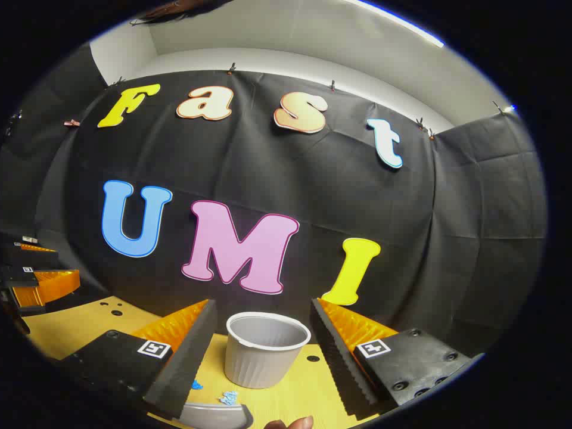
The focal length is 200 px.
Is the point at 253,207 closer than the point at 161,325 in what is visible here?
No

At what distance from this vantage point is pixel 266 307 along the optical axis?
1.836 ft

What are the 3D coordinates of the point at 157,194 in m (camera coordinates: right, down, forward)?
(-0.399, -0.075, 0.493)

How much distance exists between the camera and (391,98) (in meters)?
0.68

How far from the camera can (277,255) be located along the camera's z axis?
21.37 inches

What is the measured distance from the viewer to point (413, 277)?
25.50 inches

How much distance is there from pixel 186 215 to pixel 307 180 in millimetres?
386

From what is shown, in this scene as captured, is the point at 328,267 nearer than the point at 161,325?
No

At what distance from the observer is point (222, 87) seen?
0.54 meters

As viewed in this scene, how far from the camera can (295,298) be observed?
0.56 metres

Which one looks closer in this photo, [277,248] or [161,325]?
[161,325]

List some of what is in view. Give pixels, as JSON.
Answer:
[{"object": "dustpan", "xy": [215, 416]}, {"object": "garbage bin", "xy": [264, 351]}]

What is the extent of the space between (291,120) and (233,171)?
27.5 centimetres

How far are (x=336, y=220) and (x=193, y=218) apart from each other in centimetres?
43.3

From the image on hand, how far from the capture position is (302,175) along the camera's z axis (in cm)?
55.4

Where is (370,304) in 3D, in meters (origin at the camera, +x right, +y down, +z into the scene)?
(0.341, 0.386, 0.609)

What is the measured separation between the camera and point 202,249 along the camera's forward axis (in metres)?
0.51

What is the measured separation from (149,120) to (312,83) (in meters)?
0.64
